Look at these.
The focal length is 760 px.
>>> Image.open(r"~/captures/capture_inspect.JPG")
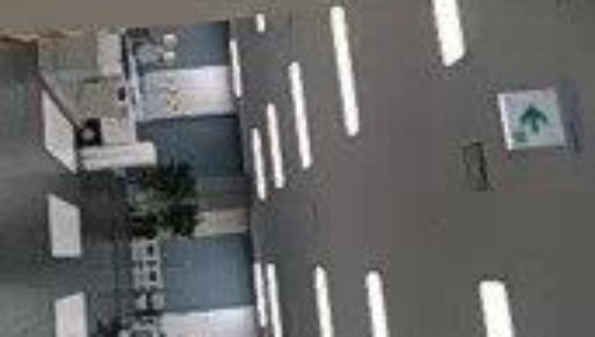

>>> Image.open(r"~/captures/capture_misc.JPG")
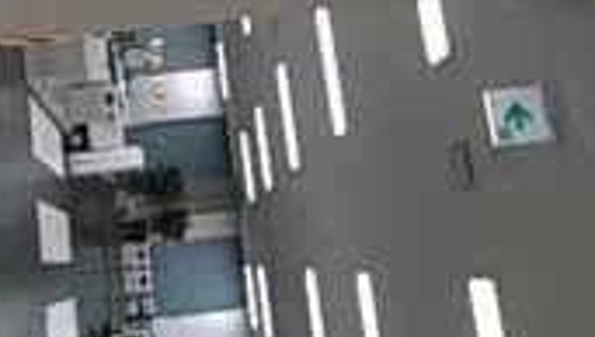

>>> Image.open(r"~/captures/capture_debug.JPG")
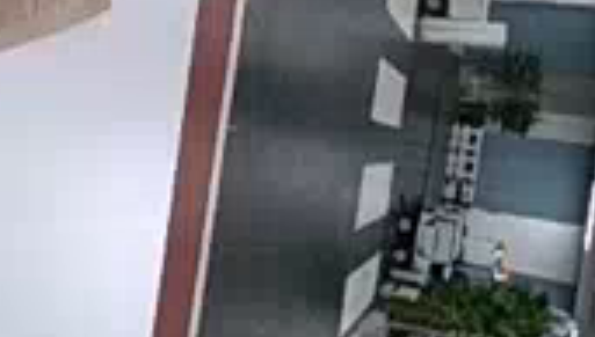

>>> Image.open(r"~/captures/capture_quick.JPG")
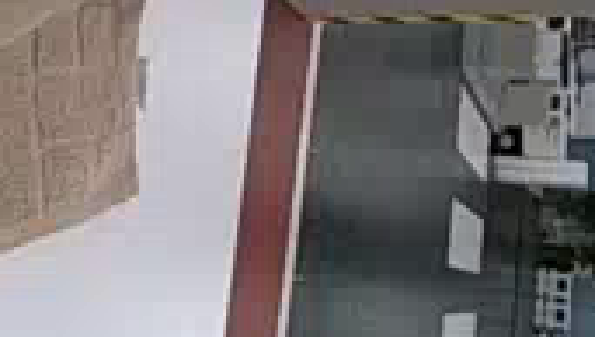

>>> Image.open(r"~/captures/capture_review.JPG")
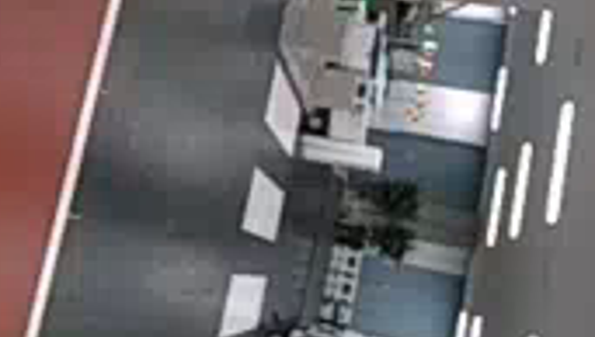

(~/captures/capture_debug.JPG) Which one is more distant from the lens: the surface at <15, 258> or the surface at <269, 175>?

The surface at <269, 175>.

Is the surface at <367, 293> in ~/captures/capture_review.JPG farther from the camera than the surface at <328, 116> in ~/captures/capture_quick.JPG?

Yep.

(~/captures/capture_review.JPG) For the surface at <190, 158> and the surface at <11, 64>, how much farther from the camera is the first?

~2.26 metres.

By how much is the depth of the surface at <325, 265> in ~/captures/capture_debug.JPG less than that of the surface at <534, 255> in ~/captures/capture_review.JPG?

3.45 metres.

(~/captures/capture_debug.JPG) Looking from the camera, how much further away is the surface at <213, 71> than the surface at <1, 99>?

~2.55 metres.

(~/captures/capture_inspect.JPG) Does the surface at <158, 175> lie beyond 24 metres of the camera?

Nope.

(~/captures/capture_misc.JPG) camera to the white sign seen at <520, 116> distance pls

~3.19 metres.

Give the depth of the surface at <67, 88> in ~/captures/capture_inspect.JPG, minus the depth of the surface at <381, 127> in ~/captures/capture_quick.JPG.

3.24 metres.

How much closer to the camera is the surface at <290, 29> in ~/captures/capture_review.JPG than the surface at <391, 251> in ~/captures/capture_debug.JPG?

2.60 metres.

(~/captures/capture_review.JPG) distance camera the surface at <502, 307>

~10.30 metres.

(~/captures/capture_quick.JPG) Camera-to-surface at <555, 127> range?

~8.95 metres.

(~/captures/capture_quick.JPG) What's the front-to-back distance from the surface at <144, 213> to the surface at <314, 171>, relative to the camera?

~2.89 metres.

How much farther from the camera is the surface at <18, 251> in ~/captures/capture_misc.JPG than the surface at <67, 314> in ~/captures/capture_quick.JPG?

5.09 metres.

